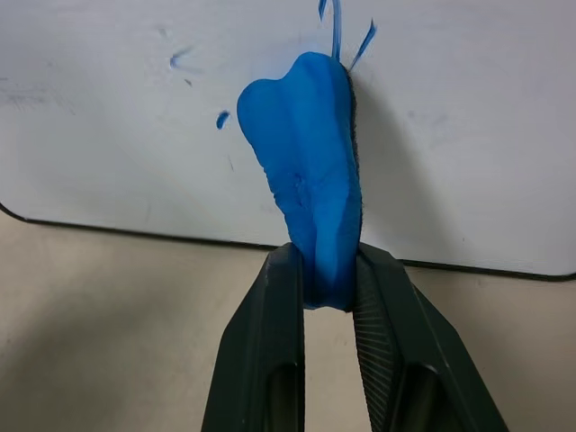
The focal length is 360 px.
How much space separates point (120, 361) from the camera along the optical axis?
152 mm

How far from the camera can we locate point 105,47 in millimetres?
104

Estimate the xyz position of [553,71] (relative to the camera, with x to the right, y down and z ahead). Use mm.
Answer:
(68, -36, 88)

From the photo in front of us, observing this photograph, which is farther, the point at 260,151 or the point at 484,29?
the point at 260,151

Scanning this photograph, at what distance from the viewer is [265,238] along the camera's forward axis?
0.550 ft

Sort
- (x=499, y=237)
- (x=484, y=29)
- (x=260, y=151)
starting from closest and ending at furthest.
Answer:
(x=484, y=29), (x=260, y=151), (x=499, y=237)

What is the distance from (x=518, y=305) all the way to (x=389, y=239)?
0.055 m

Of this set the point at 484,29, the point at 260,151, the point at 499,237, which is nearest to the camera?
the point at 484,29

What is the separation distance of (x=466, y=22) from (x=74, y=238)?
202mm

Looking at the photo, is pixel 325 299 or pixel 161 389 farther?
pixel 161 389

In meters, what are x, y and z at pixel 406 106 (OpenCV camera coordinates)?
(0.035, -0.031, 0.102)

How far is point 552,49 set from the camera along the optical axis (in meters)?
0.084

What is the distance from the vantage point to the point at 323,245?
0.090 meters

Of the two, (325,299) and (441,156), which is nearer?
(325,299)

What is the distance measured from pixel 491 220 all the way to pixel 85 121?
0.505 feet

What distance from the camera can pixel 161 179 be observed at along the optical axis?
147 millimetres

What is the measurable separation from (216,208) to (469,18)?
112mm

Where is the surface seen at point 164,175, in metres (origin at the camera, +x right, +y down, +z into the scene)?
(-0.049, -0.016, 0.145)

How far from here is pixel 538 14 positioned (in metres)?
0.079

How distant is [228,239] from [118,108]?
0.255 feet

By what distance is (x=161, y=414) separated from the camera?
138mm

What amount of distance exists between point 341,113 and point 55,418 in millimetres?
162

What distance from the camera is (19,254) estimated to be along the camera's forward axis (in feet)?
0.639
